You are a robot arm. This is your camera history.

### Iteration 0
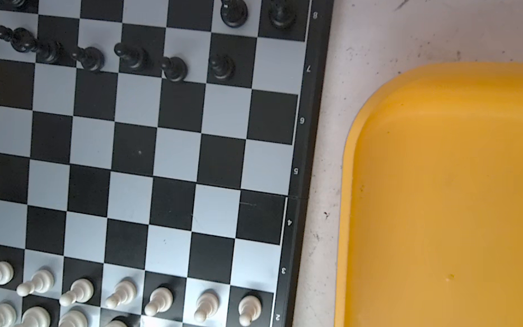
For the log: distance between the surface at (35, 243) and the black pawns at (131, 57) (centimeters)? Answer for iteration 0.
15.0 centimeters
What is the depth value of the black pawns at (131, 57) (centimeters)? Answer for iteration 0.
25.3 centimeters

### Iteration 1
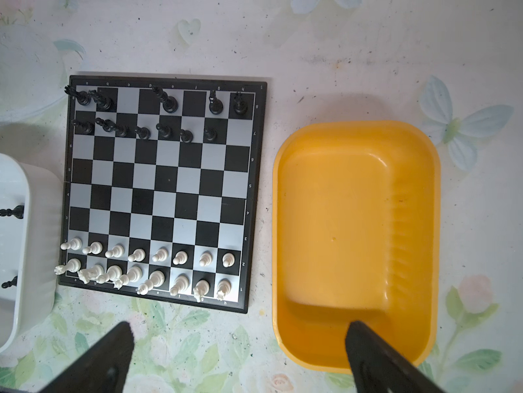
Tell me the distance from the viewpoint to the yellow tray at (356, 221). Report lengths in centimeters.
29.8 centimeters
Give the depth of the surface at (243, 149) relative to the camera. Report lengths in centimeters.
29.0 centimeters
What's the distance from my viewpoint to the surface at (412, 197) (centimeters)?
26.4 centimeters

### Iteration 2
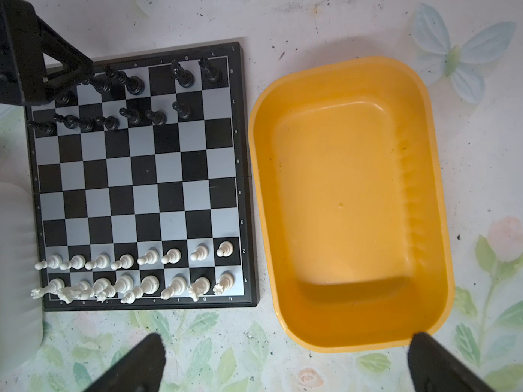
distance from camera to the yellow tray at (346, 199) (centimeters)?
28.1 centimeters
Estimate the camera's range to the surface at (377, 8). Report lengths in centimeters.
27.6 centimeters
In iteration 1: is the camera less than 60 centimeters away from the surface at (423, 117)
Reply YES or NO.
YES

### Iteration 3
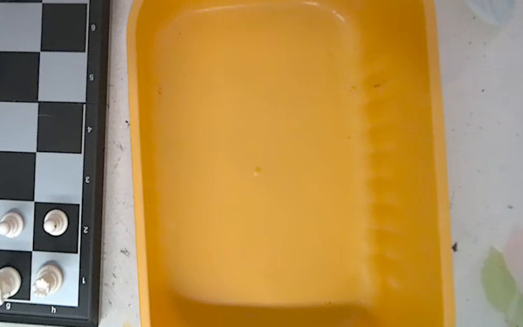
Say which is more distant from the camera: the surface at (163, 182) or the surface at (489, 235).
The surface at (489, 235)
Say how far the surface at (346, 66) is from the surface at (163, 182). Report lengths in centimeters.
14.1 centimeters
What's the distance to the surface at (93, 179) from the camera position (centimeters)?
28.6 centimeters
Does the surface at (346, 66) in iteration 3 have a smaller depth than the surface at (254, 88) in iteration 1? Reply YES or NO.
NO
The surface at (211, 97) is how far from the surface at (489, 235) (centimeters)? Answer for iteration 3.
19.8 centimeters
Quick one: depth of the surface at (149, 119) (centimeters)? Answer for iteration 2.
31.7 centimeters
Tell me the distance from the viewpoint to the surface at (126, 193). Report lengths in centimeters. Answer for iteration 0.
27.2 centimeters
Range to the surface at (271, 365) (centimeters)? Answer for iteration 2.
30.7 centimeters
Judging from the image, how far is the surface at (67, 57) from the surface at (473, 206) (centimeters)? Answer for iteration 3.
28.3 centimeters
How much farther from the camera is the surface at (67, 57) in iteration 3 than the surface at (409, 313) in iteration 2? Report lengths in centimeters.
4.3 centimeters
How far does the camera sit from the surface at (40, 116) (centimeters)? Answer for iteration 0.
28.0 centimeters
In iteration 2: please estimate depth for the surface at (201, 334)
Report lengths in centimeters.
32.5 centimeters
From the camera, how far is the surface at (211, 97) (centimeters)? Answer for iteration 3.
31.7 centimeters
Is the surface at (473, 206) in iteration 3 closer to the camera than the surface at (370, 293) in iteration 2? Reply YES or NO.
NO
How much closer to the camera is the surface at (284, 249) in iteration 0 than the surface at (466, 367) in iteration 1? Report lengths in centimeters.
4.0 centimeters
